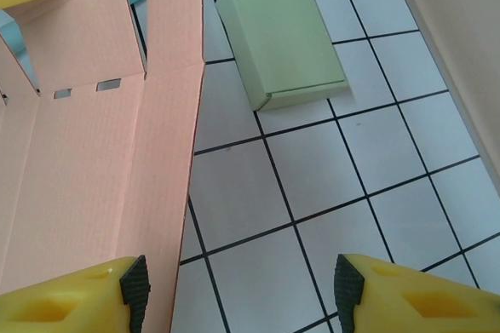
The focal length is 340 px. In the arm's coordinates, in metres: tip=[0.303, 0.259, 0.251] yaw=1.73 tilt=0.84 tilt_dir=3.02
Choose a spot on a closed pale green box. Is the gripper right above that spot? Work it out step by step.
Closed pale green box: pixel (285, 39)
Going straight down, the gripper lands at: (163, 270)
Error right in the image ~ 0.116 m
Error up in the image ~ 0.241 m
Image right, in the arm's axes = (cos(yaw), sin(yaw)) = (cos(1.73), sin(1.73)) = (-0.159, 0.987)
Image up, in the arm's axes = (-sin(yaw), cos(yaw)) = (-0.987, -0.159)
Move = error right * image right + error up * image up = 0.116 * (-0.159, 0.987) + 0.241 * (-0.987, -0.159) = (-0.256, 0.076) m
Target = tip + move = (0.303, 0.259) + (-0.256, 0.076) = (0.047, 0.335) m
Distance to move = sqrt((-0.256)**2 + 0.076**2) = 0.267 m
Lined up (within 0.02 m)? 0.267 >= 0.02, so no
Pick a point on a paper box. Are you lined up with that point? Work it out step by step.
Paper box: pixel (82, 173)
Going straight down, the gripper lands at: (163, 270)
Error right in the image ~ -0.056 m
Error up in the image ~ 0.045 m
Image right, in the arm's axes = (cos(yaw), sin(yaw)) = (cos(1.73), sin(1.73)) = (-0.159, 0.987)
Image up, in the arm's axes = (-sin(yaw), cos(yaw)) = (-0.987, -0.159)
Move = error right * image right + error up * image up = -0.056 * (-0.159, 0.987) + 0.045 * (-0.987, -0.159) = (-0.036, -0.062) m
Target = tip + move = (0.303, 0.259) + (-0.036, -0.062) = (0.267, 0.197) m
Distance to move = sqrt((-0.036)**2 + (-0.062)**2) = 0.072 m
Lined up (within 0.02 m)? 0.072 >= 0.02, so no
